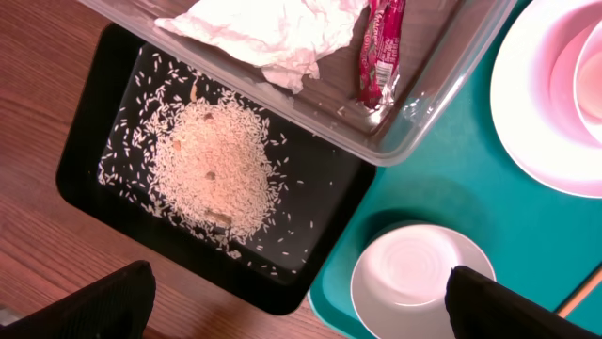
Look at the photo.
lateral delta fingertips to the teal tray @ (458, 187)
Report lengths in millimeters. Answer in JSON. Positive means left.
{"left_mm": -149}
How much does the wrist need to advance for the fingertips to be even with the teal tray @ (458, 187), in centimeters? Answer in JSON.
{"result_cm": 18.2}
